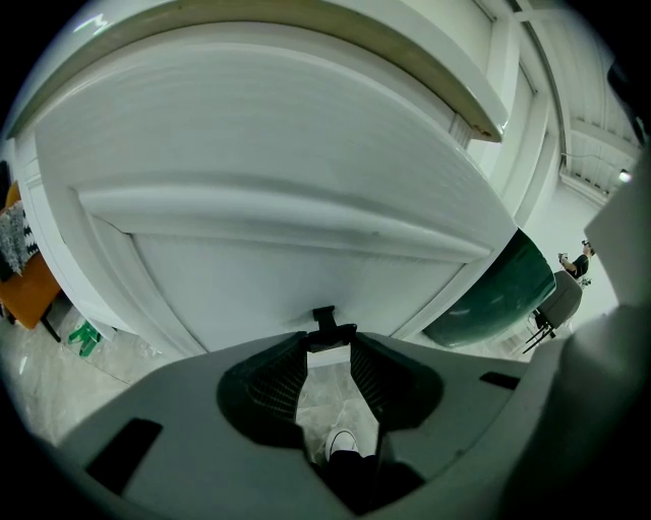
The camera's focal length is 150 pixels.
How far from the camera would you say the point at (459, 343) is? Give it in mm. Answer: 630
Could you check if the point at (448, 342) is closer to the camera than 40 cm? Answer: nope
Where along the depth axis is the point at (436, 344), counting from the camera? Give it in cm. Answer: 71.4
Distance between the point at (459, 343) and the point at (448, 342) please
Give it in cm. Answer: 6.4
